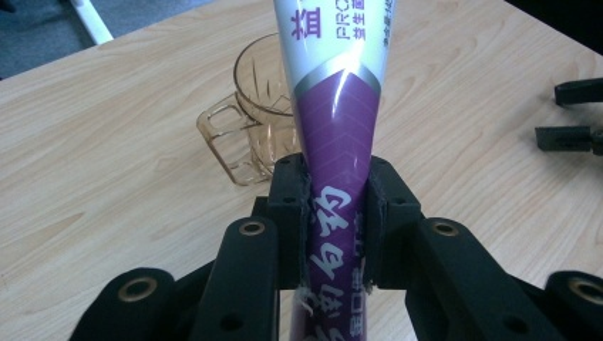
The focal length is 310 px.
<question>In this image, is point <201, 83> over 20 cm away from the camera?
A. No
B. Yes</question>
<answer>B</answer>
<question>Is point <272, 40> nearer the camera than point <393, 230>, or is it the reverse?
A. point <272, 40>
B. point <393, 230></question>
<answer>B</answer>
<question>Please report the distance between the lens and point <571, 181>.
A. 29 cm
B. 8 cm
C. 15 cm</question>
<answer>A</answer>
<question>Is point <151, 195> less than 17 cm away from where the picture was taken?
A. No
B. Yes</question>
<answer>A</answer>
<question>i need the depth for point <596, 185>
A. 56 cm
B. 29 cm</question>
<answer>B</answer>
